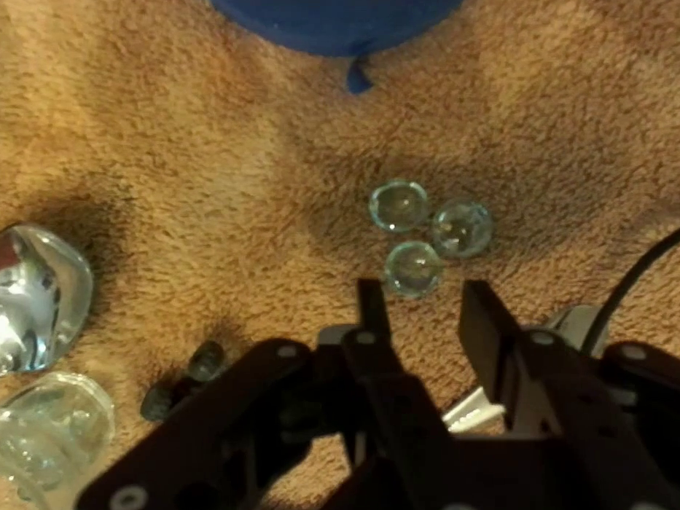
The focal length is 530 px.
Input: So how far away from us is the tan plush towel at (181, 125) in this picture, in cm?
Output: 17
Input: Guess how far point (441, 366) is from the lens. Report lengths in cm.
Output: 19
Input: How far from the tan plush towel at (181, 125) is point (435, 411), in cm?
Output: 12
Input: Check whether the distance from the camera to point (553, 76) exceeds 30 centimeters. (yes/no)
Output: No
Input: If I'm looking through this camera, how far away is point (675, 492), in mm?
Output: 75
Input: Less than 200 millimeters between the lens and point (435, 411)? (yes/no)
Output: Yes
